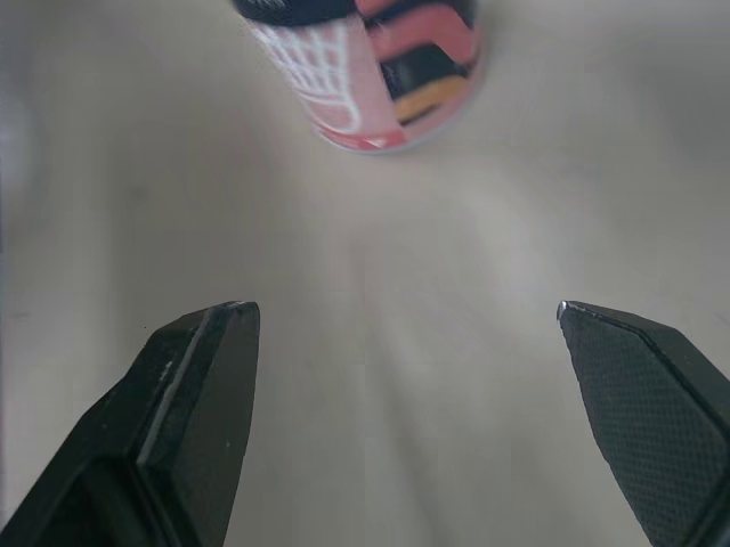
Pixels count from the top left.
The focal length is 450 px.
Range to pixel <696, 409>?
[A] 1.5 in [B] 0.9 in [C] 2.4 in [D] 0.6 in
[C] 2.4 in
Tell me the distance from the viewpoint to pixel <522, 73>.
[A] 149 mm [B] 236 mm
[A] 149 mm
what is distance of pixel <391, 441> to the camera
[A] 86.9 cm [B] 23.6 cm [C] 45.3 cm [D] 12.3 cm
[D] 12.3 cm
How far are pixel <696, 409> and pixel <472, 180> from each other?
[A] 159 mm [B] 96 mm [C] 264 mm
[B] 96 mm
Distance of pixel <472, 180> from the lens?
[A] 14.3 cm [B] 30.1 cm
[A] 14.3 cm
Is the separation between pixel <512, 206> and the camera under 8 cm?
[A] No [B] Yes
[A] No
